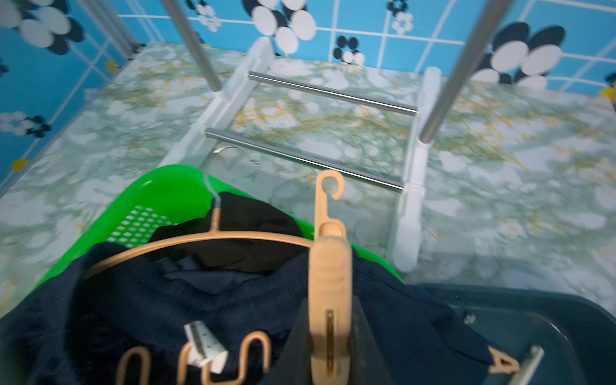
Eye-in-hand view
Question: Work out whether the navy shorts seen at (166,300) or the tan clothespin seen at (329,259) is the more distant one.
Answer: The navy shorts.

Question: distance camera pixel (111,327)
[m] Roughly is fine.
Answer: 0.17 m.

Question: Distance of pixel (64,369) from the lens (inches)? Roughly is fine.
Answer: 5 in.

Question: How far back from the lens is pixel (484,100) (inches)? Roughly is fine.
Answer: 18 in.

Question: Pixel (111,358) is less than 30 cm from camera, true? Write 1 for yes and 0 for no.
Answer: 1

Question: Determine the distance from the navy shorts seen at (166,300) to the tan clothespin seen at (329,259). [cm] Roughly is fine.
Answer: 19 cm.

